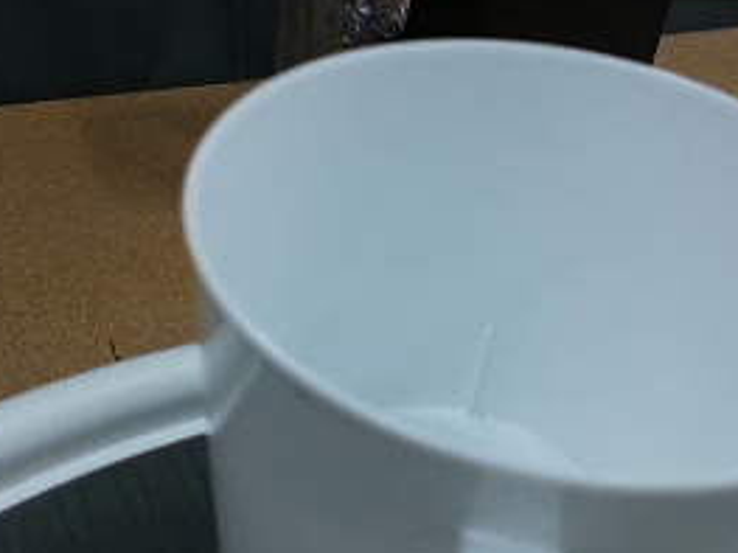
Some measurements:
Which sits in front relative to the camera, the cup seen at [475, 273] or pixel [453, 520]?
pixel [453, 520]
